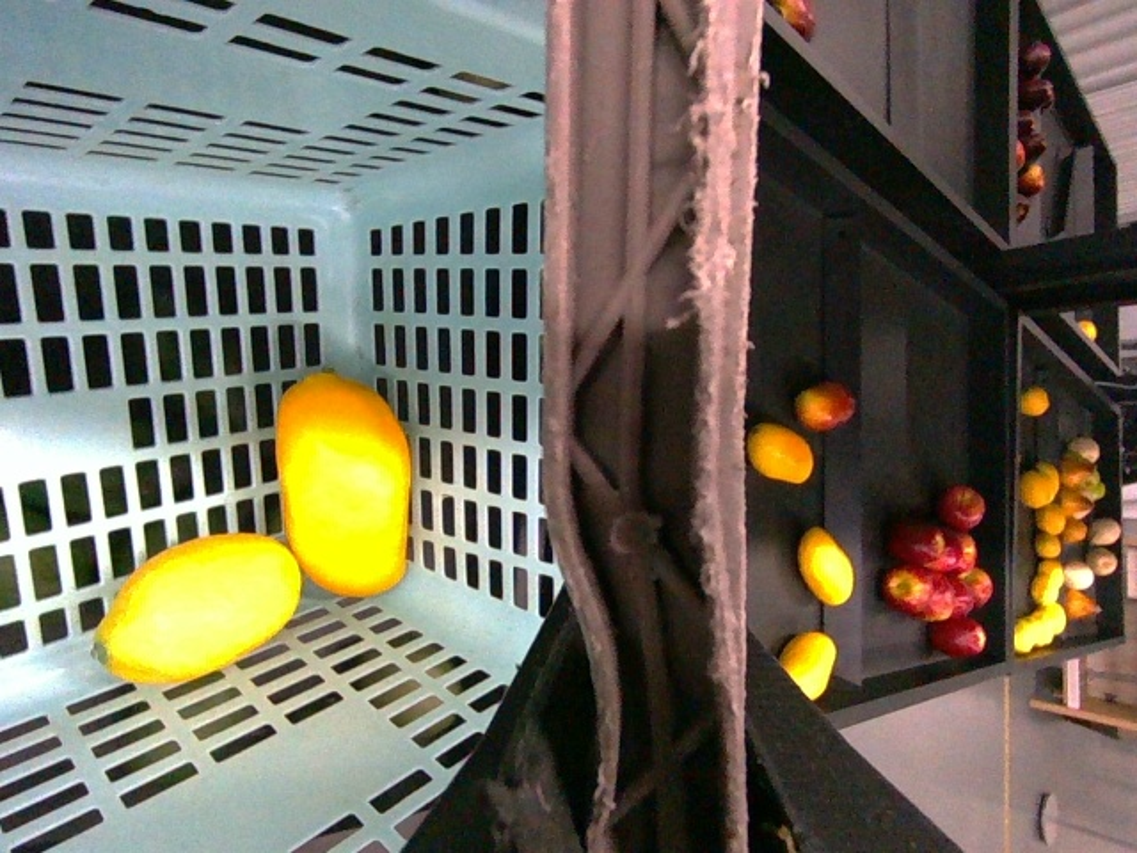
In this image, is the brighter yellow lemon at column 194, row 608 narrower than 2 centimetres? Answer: nope
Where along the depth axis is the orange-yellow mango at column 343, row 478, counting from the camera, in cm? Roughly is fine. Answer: 30 centimetres
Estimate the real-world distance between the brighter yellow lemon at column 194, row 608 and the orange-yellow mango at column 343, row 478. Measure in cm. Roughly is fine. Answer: 8 centimetres
